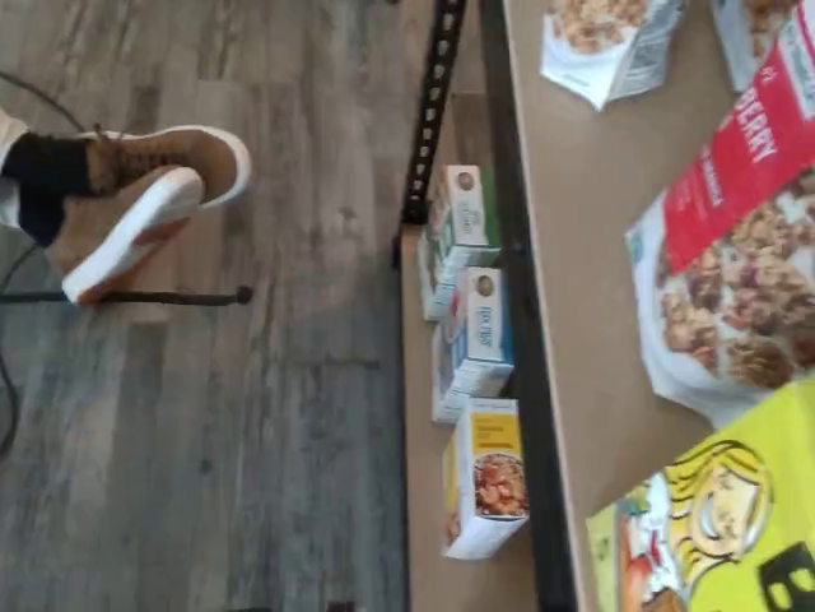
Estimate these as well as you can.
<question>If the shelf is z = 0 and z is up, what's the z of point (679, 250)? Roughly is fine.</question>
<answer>Its height is 53 mm.</answer>
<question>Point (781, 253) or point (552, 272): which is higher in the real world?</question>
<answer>It's point (781, 253).</answer>
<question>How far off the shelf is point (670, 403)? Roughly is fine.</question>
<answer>It's 0 mm up.</answer>
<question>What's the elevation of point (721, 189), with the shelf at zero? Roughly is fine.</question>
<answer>Its height is 84 mm.</answer>
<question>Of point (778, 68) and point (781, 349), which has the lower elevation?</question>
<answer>Point (781, 349) is lower.</answer>
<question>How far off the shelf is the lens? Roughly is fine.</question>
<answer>The camera is at 328 mm.</answer>
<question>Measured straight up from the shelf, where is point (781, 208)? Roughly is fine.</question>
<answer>It's 108 mm up.</answer>
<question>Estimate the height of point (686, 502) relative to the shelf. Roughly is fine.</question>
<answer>Its height is 88 mm.</answer>
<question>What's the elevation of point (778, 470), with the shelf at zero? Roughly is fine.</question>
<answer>It's 138 mm up.</answer>
